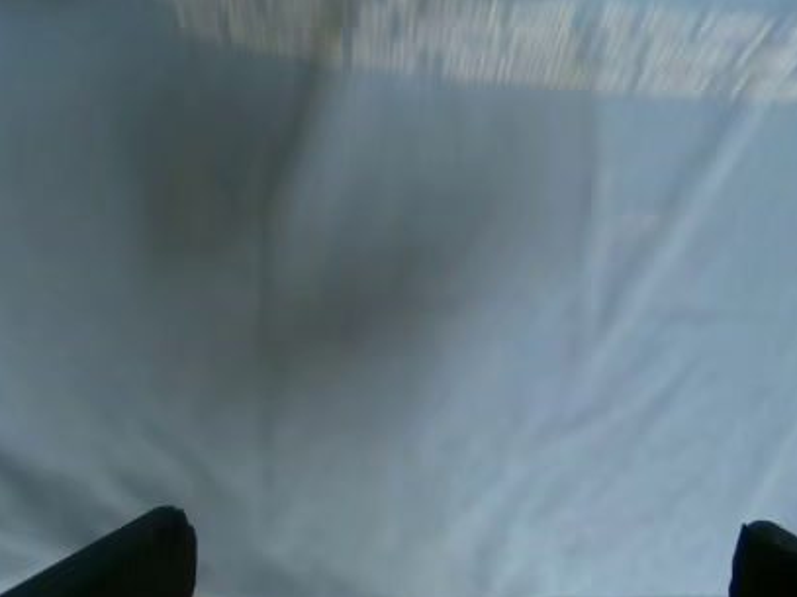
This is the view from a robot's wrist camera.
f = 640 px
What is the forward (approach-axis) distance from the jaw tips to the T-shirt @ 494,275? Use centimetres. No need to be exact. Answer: 13 centimetres
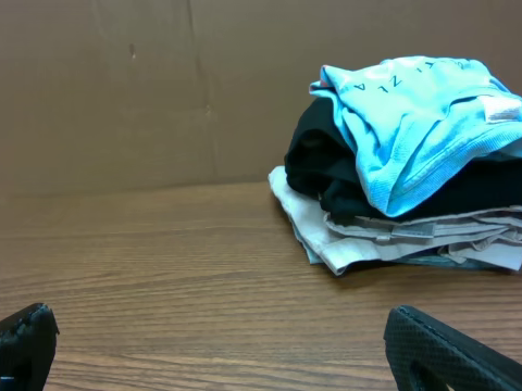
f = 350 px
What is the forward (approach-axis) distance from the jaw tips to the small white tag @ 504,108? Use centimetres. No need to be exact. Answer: 22 centimetres
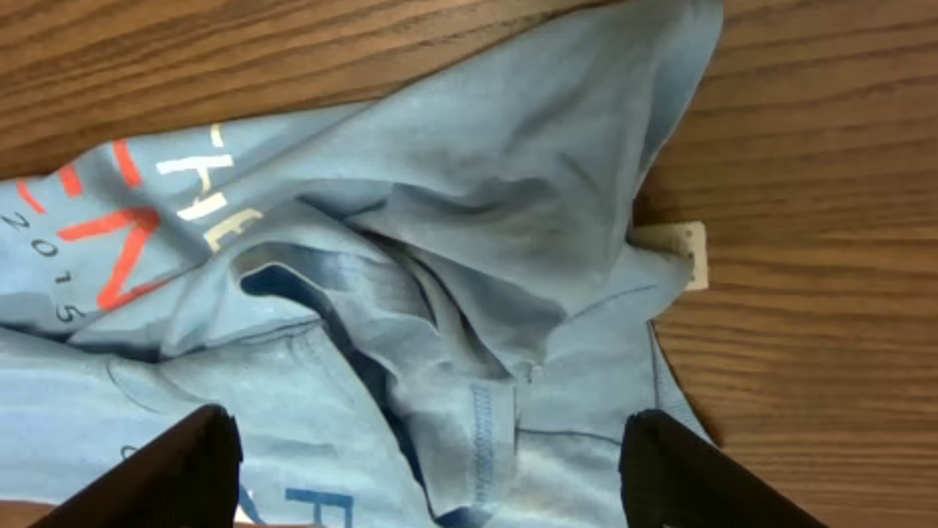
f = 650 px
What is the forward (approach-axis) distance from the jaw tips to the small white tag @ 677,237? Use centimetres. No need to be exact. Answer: 13 centimetres
